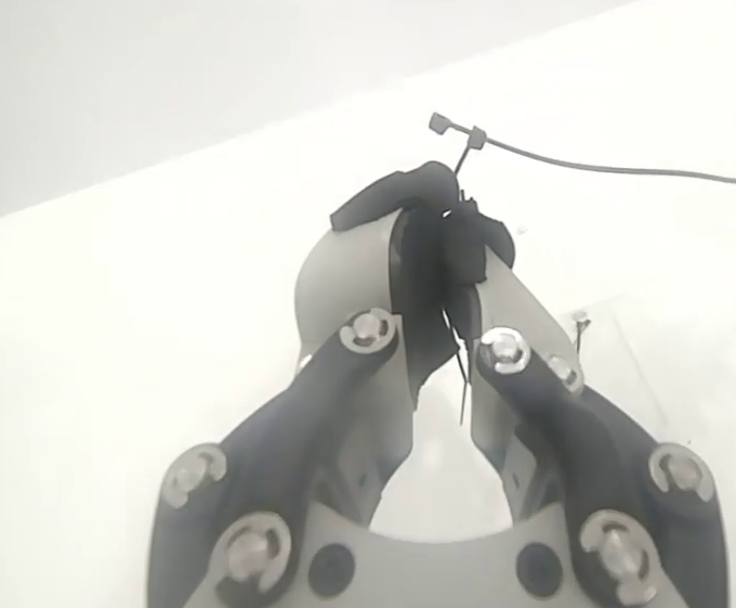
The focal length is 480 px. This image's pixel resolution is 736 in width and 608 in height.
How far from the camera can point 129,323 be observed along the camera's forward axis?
0.400m

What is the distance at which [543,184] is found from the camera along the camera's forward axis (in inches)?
15.01

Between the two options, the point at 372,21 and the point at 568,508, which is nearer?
the point at 568,508

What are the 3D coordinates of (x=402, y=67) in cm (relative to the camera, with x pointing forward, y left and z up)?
(121.3, -9.5, 64.1)

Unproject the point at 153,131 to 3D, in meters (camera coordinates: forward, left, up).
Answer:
(1.273, 0.530, 0.450)

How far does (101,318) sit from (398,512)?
0.259 m

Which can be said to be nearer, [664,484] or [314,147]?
[664,484]

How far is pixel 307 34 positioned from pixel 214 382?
4.002 feet

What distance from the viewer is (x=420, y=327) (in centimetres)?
12.3

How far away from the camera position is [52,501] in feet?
1.218

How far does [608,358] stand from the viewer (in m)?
0.335

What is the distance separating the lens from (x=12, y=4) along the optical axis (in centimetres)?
145.8

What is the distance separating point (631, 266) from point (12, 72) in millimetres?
1662

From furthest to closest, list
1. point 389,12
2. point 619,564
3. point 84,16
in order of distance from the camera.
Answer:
point 84,16
point 389,12
point 619,564

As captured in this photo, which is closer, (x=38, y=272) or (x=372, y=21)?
(x=38, y=272)

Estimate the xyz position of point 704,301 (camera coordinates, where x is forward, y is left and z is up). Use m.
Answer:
(0.334, -0.257, 0.002)

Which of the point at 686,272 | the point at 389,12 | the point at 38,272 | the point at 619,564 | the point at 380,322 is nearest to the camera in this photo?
the point at 619,564

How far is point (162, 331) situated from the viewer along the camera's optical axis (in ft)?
1.294

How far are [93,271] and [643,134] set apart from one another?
0.472m

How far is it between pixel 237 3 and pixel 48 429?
136.9 cm

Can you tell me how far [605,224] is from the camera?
36.2 centimetres

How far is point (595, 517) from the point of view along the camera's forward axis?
6.6 cm

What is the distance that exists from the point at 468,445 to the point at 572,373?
0.860 feet
